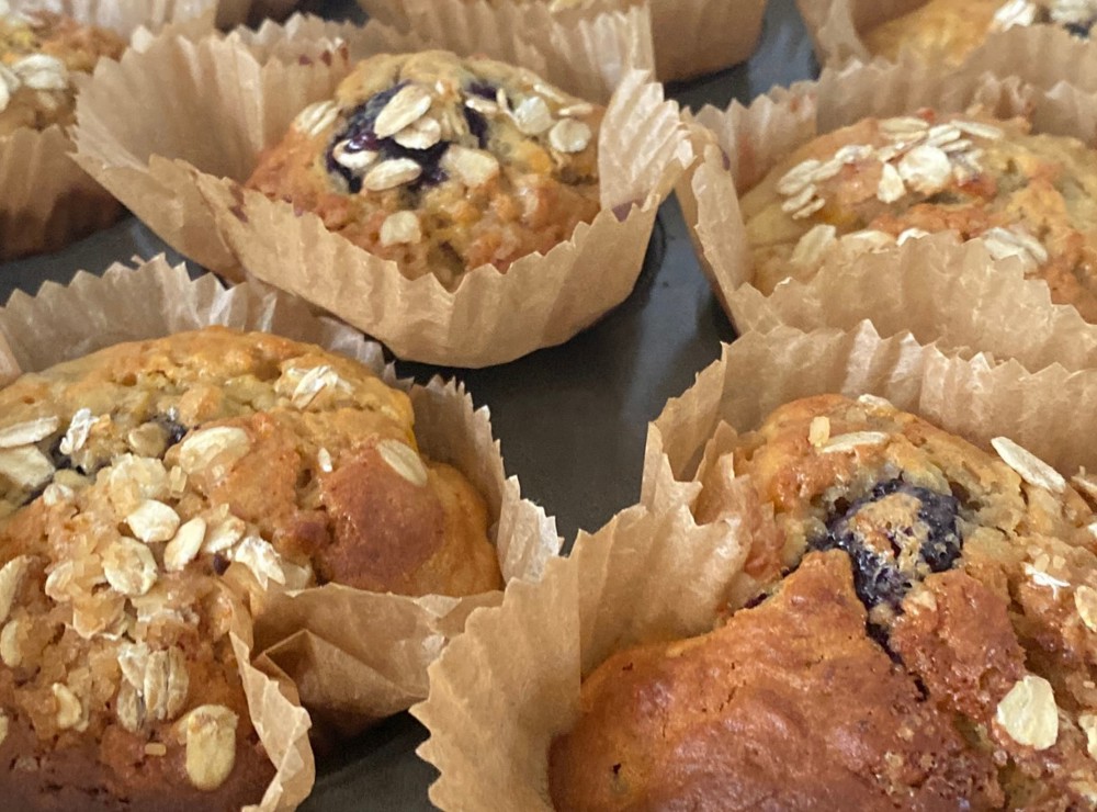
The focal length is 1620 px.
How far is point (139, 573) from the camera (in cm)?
20.6
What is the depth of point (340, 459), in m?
0.219
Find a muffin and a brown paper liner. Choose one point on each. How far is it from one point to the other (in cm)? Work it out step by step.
Muffin: pixel (441, 164), depth ≈ 25.4 cm
Brown paper liner: pixel (305, 250), depth ≈ 24.1 cm
Offset across the image ≈ 2.4 cm
Depth offset = 25.4 - 24.1 = 1.3 cm
Straight-line distance = √(offset across the image² + depth offset²) = √(2.4² + 1.3²) = 2.7 cm
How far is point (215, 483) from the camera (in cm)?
21.4
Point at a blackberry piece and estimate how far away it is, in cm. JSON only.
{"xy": [894, 539], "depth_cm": 20.4}
